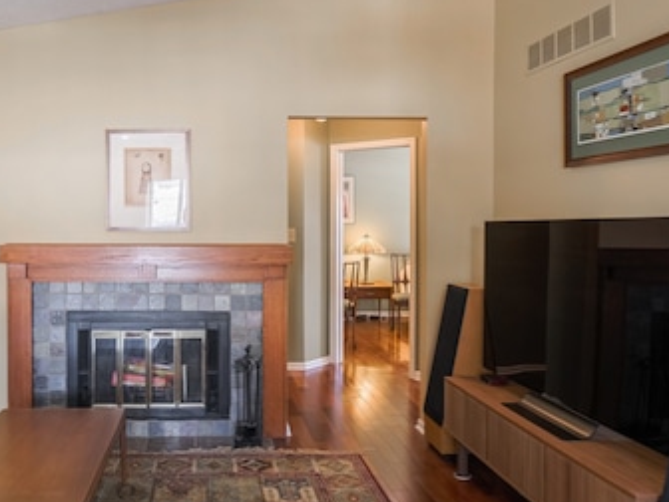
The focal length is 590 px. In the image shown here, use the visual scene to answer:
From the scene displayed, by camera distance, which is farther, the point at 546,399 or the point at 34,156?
the point at 34,156

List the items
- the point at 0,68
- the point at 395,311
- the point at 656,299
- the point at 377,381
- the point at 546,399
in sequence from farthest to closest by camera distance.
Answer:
the point at 395,311, the point at 377,381, the point at 0,68, the point at 546,399, the point at 656,299

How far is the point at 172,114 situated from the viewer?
142 inches

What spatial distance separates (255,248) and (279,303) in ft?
1.26

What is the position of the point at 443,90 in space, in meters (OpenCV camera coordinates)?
(0.65, -1.01, 3.89)

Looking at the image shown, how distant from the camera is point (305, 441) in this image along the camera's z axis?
12.2 feet

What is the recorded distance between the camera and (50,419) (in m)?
2.62

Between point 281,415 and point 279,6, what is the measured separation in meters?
2.56

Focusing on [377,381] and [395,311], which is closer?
[377,381]

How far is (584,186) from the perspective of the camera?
3.10 metres

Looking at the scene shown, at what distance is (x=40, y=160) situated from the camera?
136 inches

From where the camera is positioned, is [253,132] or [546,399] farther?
[253,132]

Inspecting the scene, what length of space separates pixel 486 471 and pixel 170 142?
2.61m

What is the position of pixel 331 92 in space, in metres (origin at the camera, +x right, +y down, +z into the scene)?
(-0.04, -1.00, 3.78)

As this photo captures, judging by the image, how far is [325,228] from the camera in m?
5.74

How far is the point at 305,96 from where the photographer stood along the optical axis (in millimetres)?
3755

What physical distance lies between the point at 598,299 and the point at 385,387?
2679 mm

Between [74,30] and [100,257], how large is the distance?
1.44 metres

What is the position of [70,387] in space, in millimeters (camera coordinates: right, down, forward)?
(-1656, 854, 3485)

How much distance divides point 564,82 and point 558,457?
1.81 metres

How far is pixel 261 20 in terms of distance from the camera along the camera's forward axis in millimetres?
3685

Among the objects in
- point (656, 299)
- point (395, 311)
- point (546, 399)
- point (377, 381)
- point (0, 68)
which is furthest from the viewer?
point (395, 311)

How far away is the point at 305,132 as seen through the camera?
545cm
